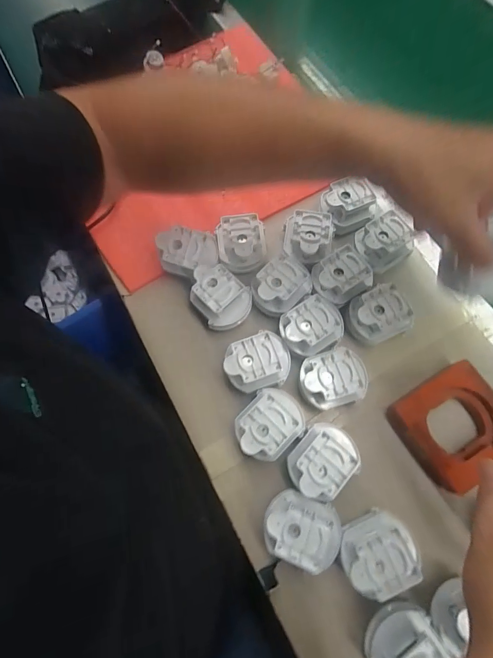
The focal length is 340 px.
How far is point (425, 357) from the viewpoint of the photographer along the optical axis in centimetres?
40.0

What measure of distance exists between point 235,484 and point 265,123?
0.329 metres

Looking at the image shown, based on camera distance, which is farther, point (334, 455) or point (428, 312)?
point (428, 312)

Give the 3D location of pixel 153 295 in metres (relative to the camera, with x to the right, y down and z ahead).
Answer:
(-0.116, -0.042, 0.421)

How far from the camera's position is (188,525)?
0.881 ft

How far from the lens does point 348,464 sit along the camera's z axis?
31.4 cm

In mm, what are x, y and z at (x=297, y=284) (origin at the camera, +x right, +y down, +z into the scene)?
(56, -49, 375)

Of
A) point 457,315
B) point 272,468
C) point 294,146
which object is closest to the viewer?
point 294,146

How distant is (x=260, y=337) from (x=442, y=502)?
10.04 inches

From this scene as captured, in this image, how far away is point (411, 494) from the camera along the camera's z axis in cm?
36.8

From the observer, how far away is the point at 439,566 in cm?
32.5

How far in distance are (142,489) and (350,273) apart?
291mm

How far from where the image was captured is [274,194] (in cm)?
44.7

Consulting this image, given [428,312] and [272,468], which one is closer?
[272,468]

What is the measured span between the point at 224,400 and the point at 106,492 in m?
0.178

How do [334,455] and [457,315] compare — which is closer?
[334,455]

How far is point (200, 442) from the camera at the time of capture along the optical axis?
371 millimetres

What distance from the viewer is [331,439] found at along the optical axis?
1.056 ft

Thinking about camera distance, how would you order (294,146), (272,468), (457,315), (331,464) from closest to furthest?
(294,146), (331,464), (272,468), (457,315)

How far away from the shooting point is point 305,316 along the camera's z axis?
0.364m

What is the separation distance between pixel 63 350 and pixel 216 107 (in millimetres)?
203

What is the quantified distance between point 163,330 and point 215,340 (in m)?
0.066

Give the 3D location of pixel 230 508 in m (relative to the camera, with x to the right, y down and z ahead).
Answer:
(-0.017, 0.185, 0.349)
